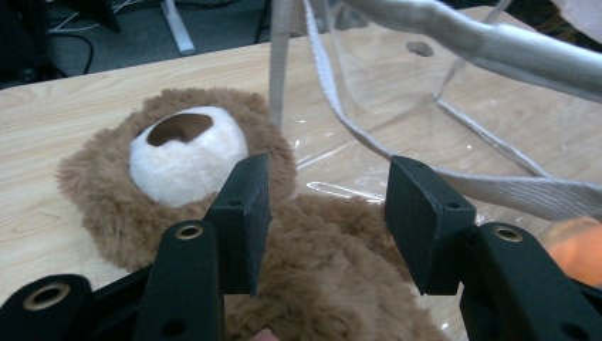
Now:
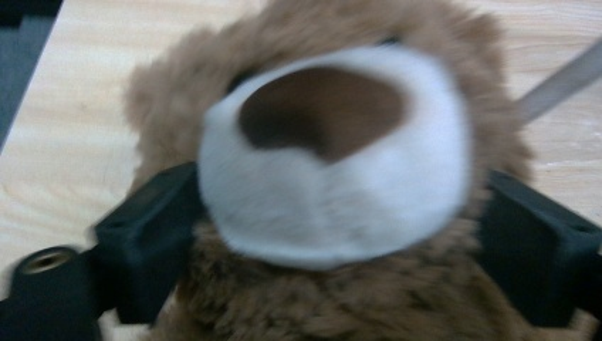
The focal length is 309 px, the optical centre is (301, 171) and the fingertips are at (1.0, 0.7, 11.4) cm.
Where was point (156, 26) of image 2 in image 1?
[71, 137]
